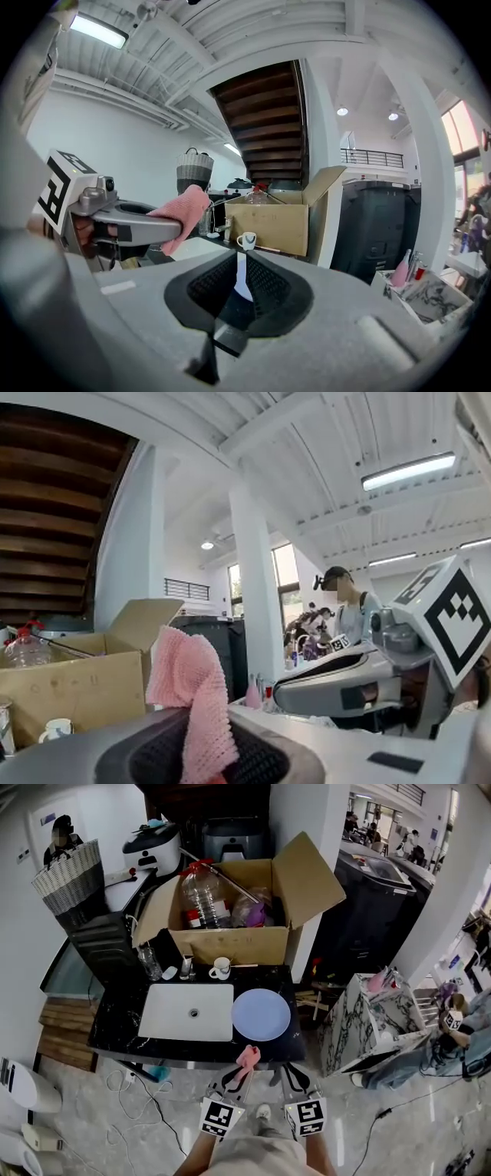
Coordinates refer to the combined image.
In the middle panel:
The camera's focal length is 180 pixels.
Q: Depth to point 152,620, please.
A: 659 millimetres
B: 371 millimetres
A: A
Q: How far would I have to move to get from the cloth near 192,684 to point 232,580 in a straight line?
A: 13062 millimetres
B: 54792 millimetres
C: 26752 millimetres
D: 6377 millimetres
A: D
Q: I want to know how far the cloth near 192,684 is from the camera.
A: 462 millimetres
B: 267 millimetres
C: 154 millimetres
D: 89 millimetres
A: D
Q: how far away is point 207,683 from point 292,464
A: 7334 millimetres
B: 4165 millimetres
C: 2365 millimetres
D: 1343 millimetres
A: C
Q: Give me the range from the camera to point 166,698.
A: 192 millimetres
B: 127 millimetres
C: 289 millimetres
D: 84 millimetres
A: D
